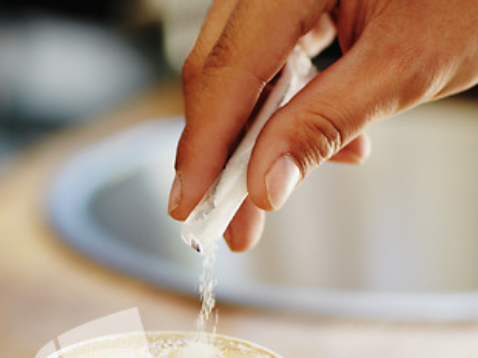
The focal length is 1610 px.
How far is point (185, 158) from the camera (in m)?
0.514
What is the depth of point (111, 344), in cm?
49.7
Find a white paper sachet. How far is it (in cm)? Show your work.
Location: (239, 161)
Endpoints: (191, 247), (304, 53)
Apparent size = sqrt((304 - 191)^2 + (247 - 53)^2) = 225 px
Real size ≈ 7.0 cm
Distance from the camera = focal length * real size / apparent size = 1610 * 7.0 / 225 = 50.1 cm
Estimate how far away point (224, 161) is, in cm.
51.7
